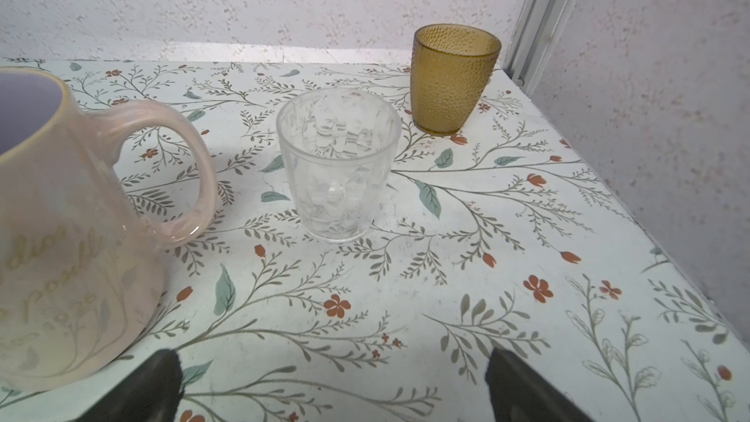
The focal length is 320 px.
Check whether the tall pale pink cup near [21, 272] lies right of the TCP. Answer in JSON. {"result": false}
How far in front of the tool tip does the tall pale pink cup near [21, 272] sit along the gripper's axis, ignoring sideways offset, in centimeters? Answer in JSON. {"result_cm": 2.7}
